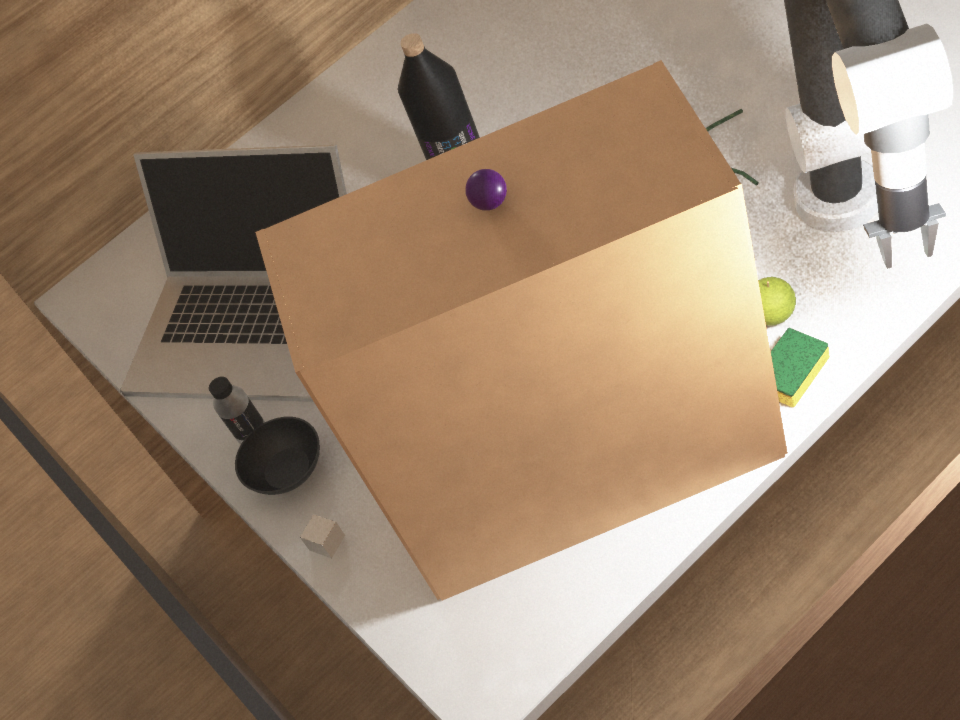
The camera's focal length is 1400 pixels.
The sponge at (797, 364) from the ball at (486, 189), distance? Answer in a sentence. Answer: The sponge at (797, 364) and the ball at (486, 189) sit about 0.58 m from each other.
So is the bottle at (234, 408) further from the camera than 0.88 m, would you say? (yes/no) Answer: yes
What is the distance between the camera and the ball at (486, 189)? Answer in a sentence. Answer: From the lens, the ball at (486, 189) is about 1.42 m away.
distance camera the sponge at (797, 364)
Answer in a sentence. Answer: From where the picture was taken, the sponge at (797, 364) is about 1.81 m away.
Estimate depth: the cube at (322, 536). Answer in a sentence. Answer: The cube at (322, 536) is at a depth of 1.84 m.
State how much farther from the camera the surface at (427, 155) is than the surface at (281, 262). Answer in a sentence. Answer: How much farther the surface at (427, 155) is than the surface at (281, 262) from the camera: 0.60 m.
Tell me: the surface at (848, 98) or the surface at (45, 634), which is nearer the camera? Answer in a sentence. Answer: Out of the surface at (848, 98) and the surface at (45, 634), closest to the camera is the surface at (848, 98).
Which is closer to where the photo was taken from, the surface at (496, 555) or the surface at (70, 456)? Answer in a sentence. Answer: From the camera's viewpoint, the closer of the surface at (496, 555) and the surface at (70, 456) is the surface at (496, 555).
